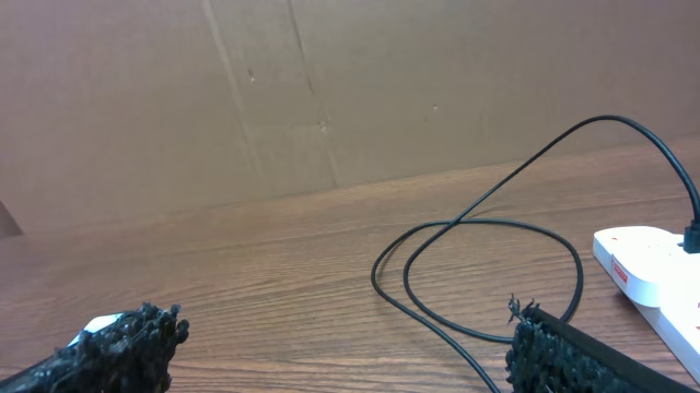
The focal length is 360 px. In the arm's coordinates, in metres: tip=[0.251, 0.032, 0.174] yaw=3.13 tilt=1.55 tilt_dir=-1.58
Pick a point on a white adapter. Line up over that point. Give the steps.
White adapter: at (652, 269)
Spot straight below the gripper: below the image
Gap right in the image ~ 0.202 m
Gap up in the image ~ 0.143 m
Image right, in the arm's axes = (cos(yaw), sin(yaw)) = (cos(3.13), sin(3.13)) = (-1.000, 0.012)
Image up, in the arm's axes = (-sin(yaw), cos(yaw)) = (-0.012, -1.000)
Move = gap right * image right + gap up * image up = 0.202 * (-1.000, 0.012) + 0.143 * (-0.012, -1.000) = (-0.204, -0.141) m
New position = tip + move = (0.251, 0.032) + (-0.204, -0.141) = (0.047, -0.109) m
Distance to move = sqrt((-0.204)**2 + (-0.141)**2) = 0.248 m
Lined up before moving (within 0.02 m)? 0.248 >= 0.02, so no
